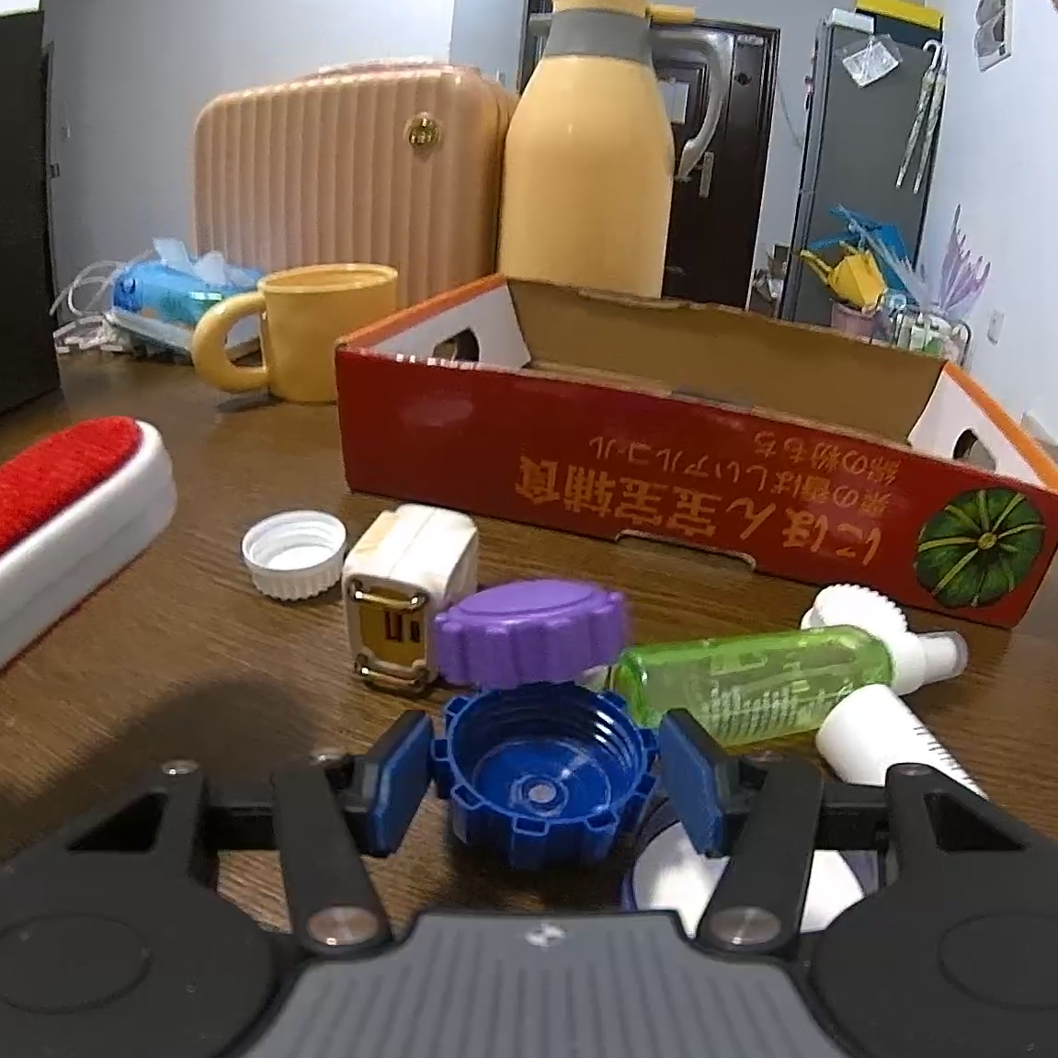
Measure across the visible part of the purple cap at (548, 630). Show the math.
True size ≈ 4.7 cm
Opposite edges: (432, 645), (630, 621)
Size in pixels = sqrt((630 - 432)^2 + (645 - 621)^2) = 199 px
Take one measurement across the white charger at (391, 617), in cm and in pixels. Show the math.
True size ≈ 6.1 cm
Opposite edges: (363, 681), (439, 508)
Size in pixels = sqrt((439 - 363)^2 + (681 - 508)^2) = 189 px
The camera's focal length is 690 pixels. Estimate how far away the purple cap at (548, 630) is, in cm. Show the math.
Distance from the camera = focal length * true size / size in pixels = 690 * 4.7 / 199 = 16.3 cm
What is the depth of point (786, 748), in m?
0.196
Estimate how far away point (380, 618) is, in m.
0.200
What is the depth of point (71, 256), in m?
3.187
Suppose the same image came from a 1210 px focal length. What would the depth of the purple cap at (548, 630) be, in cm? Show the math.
Distance from the camera = focal length * true size / size in pixels = 1210 * 4.7 / 199 = 28.6 cm
